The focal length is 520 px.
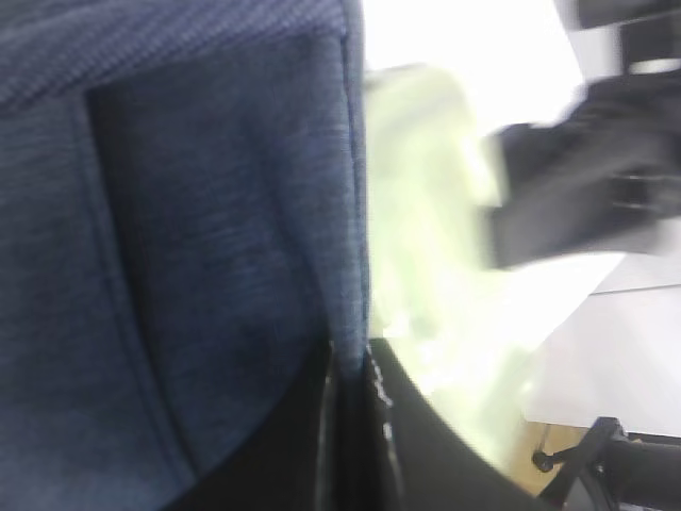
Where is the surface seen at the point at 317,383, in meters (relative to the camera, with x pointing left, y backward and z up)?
(0.004, -0.094, -0.026)

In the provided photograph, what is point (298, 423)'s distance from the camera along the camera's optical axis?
8.1cm

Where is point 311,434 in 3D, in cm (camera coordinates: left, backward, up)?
(0.4, -7.8, -2.9)

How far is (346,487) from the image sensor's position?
0.317 ft

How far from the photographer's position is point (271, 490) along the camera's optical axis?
64 millimetres

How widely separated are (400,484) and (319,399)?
0.025 m

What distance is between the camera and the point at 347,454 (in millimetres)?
99

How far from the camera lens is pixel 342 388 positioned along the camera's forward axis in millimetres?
103

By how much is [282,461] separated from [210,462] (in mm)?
75

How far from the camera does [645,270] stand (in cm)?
77.7

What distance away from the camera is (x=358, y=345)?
109 mm

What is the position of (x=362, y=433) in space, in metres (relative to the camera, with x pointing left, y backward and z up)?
(-0.004, -0.101, -0.038)

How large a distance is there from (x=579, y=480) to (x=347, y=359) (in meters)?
0.594

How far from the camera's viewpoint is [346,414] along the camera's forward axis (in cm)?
10.2

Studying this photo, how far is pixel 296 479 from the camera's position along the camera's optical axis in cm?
6.6
